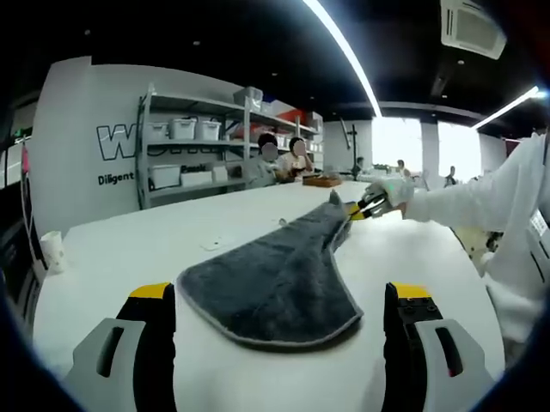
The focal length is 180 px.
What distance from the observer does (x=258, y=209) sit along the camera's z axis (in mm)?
760

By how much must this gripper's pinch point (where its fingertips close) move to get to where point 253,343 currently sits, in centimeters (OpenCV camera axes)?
(-2.5, 9.5, 2.8)

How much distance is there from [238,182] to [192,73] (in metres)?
2.078

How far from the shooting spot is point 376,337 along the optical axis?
14.2cm

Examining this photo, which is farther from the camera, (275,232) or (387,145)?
(387,145)

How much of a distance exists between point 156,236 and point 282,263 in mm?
379

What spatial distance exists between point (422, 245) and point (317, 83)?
4298mm

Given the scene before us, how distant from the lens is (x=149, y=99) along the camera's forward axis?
4.336 ft

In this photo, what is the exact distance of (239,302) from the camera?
0.712 ft

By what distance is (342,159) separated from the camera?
6069 millimetres

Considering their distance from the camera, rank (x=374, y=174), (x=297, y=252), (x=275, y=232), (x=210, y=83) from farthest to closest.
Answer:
(x=374, y=174) → (x=210, y=83) → (x=275, y=232) → (x=297, y=252)

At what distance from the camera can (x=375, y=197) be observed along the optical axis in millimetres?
453

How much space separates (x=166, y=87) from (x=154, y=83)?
0.223 m

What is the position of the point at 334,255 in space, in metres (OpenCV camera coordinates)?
(0.114, 0.099, 0.352)

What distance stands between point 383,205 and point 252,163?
164.1 cm

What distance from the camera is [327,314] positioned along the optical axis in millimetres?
191

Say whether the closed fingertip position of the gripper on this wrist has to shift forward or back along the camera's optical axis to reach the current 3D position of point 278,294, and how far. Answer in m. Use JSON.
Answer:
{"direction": "forward", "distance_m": 0.105}

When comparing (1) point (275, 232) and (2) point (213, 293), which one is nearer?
(2) point (213, 293)

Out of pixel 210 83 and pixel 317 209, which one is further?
pixel 210 83

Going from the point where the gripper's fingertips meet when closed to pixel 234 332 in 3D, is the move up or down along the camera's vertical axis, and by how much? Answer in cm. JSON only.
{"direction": "down", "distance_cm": 9.2}

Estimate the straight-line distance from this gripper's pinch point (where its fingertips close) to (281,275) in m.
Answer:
0.164

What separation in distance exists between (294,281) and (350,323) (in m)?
0.108

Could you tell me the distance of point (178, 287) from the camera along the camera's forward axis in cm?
23.9

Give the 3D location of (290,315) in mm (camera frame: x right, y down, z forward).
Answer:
(13, 131, 192)

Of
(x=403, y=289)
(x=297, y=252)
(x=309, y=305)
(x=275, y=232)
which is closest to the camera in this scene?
(x=403, y=289)

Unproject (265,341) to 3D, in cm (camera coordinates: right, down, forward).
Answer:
(-1.5, 14.3, 15.5)

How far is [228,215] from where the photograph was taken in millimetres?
673
